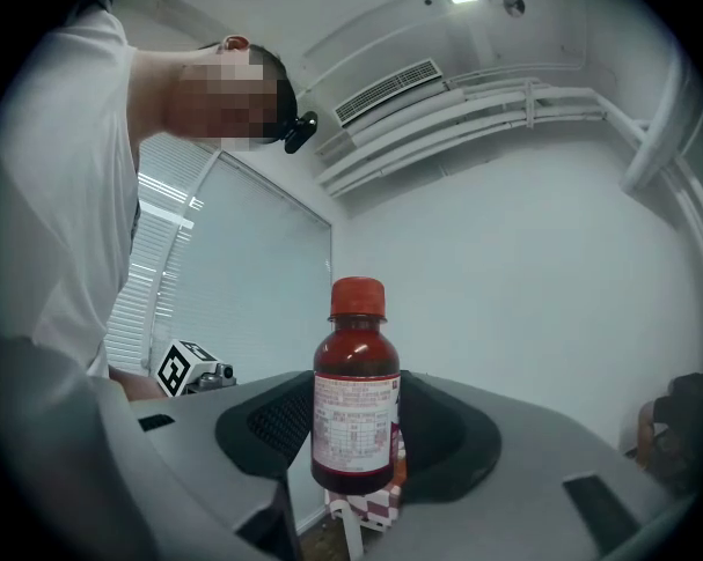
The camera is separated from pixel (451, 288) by 112 cm.
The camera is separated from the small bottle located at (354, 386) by 7 cm.
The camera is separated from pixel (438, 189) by 135 cm.
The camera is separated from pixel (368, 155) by 135 cm.
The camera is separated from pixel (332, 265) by 148 cm.
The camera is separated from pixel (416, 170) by 153 cm.
